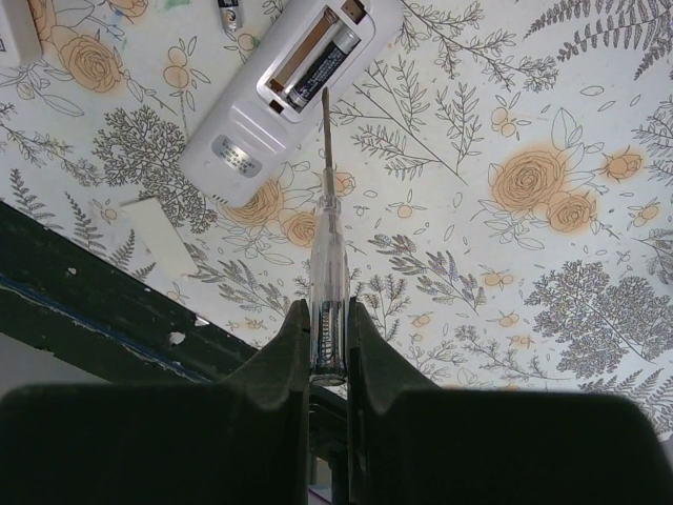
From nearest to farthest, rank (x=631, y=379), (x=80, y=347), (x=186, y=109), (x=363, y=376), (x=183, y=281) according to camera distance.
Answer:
(x=363, y=376) → (x=186, y=109) → (x=183, y=281) → (x=80, y=347) → (x=631, y=379)

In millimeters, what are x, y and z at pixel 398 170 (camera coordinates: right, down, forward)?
(37, -52, 247)

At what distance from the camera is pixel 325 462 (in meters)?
0.448

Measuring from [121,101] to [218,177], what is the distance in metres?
0.066

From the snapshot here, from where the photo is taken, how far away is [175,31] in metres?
0.202

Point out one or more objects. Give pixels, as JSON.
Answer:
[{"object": "clear-handled screwdriver", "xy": [326, 253]}]

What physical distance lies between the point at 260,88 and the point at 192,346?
22.5 cm

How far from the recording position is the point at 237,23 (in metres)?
0.196

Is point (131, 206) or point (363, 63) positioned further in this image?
point (131, 206)

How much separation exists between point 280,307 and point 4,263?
0.196 m

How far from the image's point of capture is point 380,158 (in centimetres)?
24.2

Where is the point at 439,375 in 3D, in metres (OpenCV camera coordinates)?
(0.090, 0.103, 0.361)

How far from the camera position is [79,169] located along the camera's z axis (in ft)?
0.801

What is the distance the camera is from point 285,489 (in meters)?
0.069

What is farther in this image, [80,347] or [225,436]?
[80,347]

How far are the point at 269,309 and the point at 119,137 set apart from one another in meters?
0.153

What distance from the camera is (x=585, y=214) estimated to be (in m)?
0.266

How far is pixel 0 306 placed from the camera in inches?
12.08
